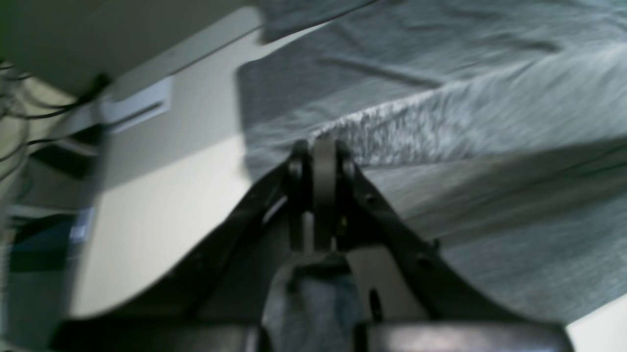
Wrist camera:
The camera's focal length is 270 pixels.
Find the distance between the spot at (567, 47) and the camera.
Roughly 225 mm from the viewpoint.

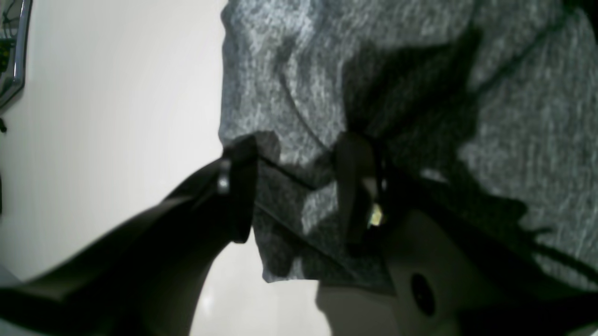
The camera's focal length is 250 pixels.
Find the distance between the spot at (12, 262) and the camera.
Roughly 388 mm from the viewpoint.

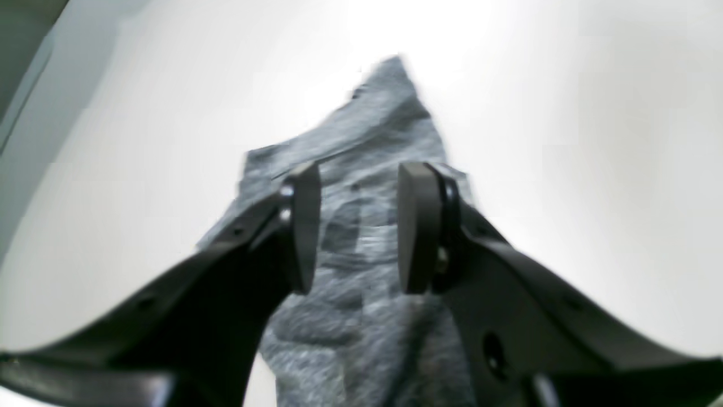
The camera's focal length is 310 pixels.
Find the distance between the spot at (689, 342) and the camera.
Roughly 131 mm from the viewpoint.

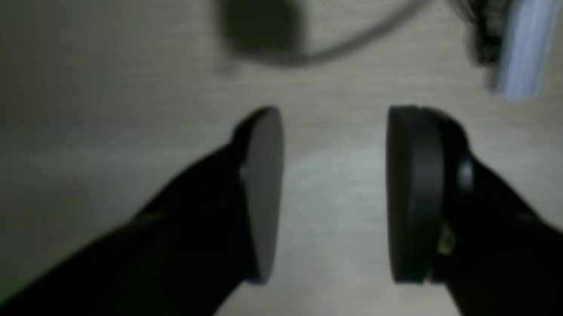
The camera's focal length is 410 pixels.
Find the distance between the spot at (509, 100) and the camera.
Roughly 329 mm from the viewpoint.

